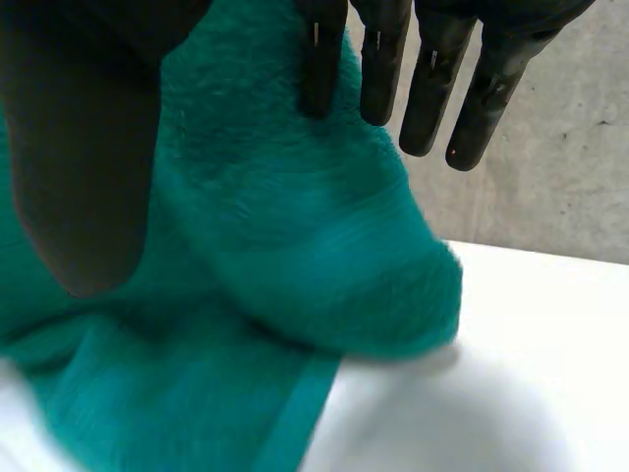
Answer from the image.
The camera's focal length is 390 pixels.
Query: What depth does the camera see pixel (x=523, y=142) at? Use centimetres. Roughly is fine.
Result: around 51 cm
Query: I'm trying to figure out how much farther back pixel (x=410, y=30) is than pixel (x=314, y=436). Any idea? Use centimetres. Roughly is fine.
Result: around 38 cm
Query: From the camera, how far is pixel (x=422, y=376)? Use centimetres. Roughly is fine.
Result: around 22 cm
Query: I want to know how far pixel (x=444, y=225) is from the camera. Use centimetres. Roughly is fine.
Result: around 59 cm
